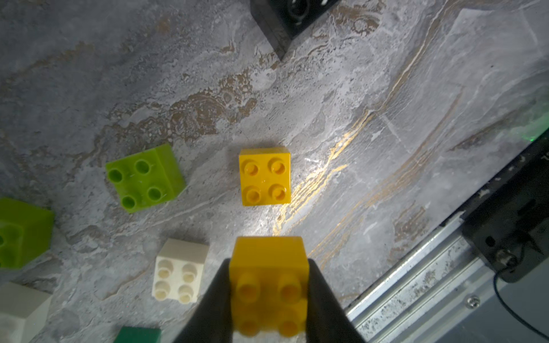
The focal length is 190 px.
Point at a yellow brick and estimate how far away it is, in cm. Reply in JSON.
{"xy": [266, 170], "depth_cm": 11.6}
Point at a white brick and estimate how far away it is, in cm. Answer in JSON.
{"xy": [181, 256], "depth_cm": 13.4}
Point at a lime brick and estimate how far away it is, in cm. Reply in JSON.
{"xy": [145, 176], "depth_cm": 11.5}
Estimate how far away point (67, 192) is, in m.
0.133
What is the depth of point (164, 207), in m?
0.140
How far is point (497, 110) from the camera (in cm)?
13.5
